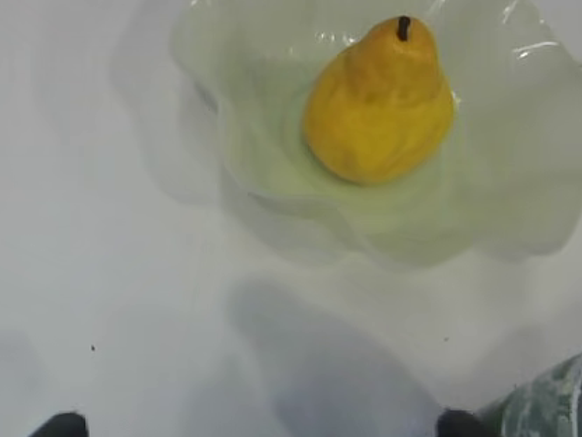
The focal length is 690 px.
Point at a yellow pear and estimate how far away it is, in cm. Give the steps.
Location: (381, 102)
Edge pixels: (317, 155), (439, 63)
Apparent size = √((439 − 317)² + (155 − 63)²) = 153 px
Real size ≈ 7.0 cm
Distance from the camera = focal length × real size ÷ apparent size = 690 × 7.0 ÷ 153 = 31.6 cm
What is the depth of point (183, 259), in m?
0.321
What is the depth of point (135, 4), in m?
0.391
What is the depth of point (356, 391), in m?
0.310
